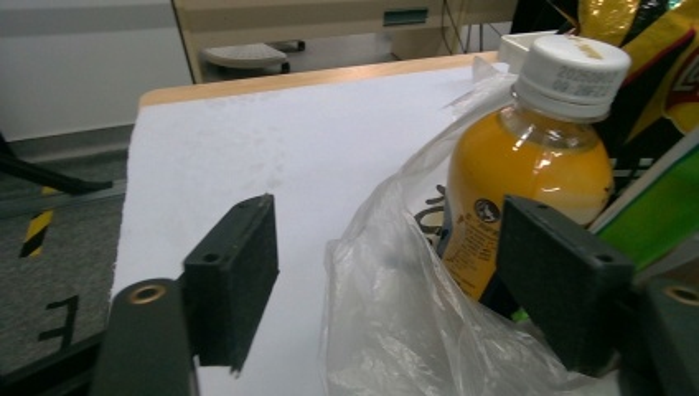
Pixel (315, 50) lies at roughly 2.08 metres from the camera.
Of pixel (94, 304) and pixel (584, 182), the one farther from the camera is pixel (94, 304).
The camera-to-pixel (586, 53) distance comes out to 0.11 metres.
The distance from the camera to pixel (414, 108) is 0.43 metres.
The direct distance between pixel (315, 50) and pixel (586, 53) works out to 2.15 metres.
